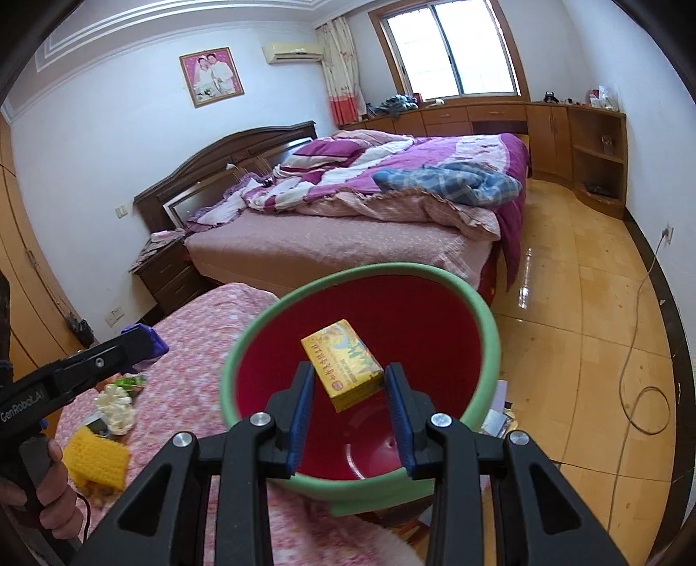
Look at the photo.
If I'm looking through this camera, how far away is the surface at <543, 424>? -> That's 55.3cm.
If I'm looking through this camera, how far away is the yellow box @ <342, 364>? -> That's 12.3cm.
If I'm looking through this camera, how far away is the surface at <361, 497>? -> That's 13.6cm.
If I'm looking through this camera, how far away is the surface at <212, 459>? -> That's 6.1cm.
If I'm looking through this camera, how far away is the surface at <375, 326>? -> That's 33.7cm.
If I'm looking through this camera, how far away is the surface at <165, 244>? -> That's 157.0cm.
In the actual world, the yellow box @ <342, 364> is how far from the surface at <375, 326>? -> roughly 21.7cm
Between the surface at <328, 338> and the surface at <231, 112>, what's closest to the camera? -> It's the surface at <328, 338>.
